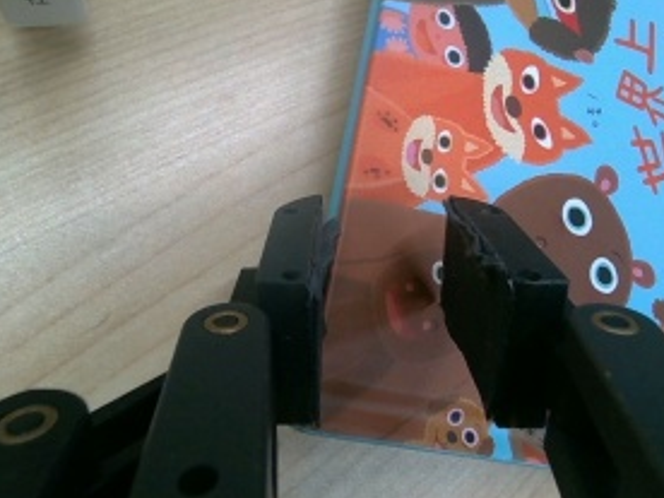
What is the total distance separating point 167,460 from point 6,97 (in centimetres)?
9.4

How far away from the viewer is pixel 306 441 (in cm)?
11.6

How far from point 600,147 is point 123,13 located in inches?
4.61

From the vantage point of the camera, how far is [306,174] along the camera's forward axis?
130 mm

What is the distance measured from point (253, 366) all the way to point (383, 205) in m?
0.052

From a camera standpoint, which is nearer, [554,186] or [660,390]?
[660,390]

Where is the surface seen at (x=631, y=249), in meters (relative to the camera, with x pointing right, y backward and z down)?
(0.073, -0.127, 0.000)

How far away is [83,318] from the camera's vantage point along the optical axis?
109 mm

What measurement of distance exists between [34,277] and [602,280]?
0.418 feet

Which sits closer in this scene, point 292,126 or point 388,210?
point 388,210

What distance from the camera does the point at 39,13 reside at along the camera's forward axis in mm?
101

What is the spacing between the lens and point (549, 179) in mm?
116

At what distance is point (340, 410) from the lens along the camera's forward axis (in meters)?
0.102

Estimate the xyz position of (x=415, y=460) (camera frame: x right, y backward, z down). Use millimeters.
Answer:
(20, -128, 51)

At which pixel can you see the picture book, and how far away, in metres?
(595, 186), 0.122 metres

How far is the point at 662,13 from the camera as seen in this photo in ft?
0.488

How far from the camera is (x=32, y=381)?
0.104m
